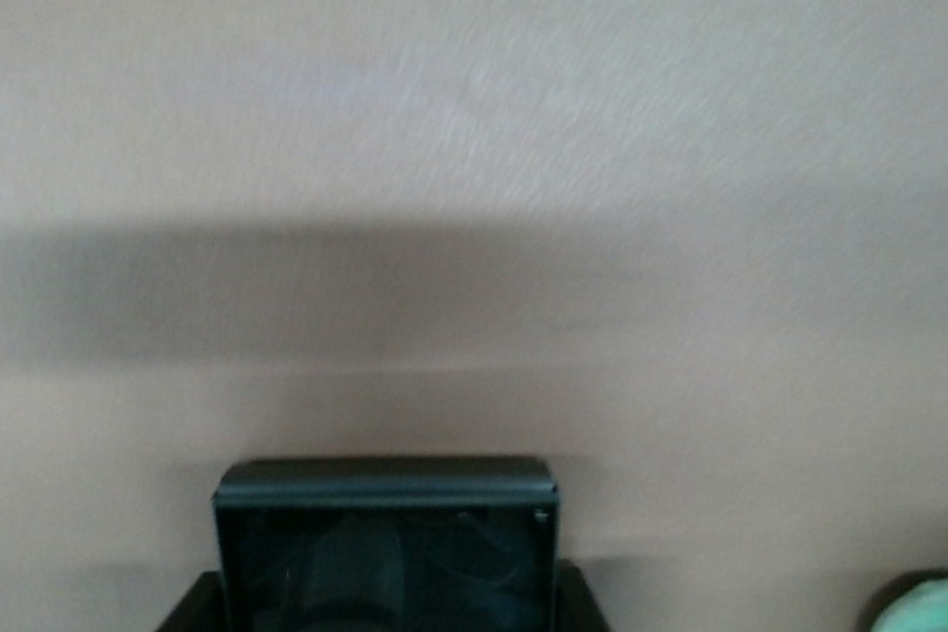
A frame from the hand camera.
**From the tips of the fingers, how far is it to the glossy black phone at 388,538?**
4.6 cm

